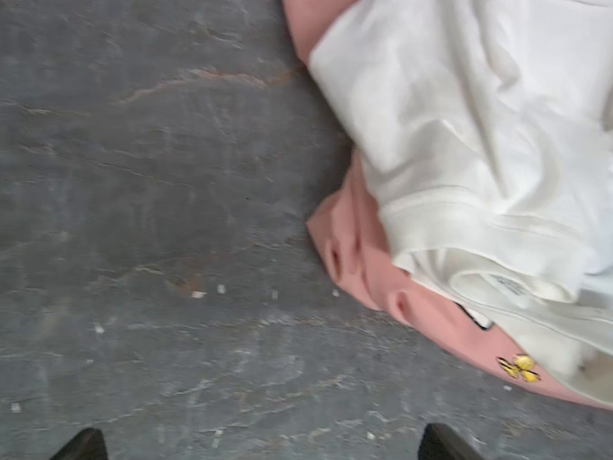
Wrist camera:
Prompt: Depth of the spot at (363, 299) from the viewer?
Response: Approx. 22.4 cm

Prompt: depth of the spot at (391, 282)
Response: Approx. 21.3 cm

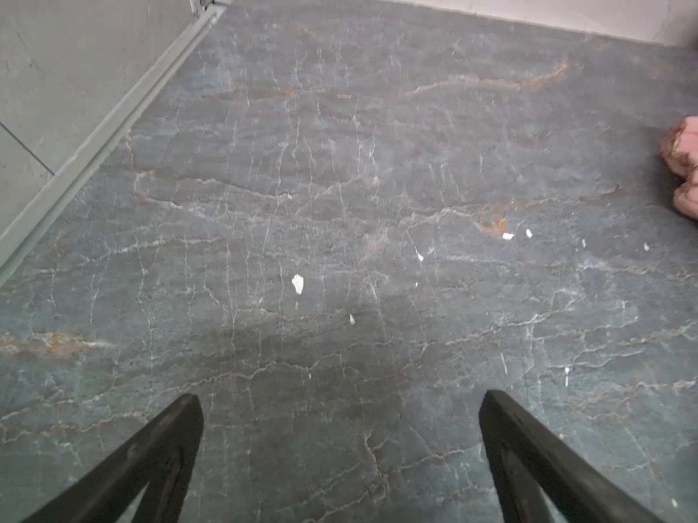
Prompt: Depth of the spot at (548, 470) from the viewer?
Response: Approx. 6.6 cm

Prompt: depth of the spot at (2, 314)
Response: Approx. 14.3 cm

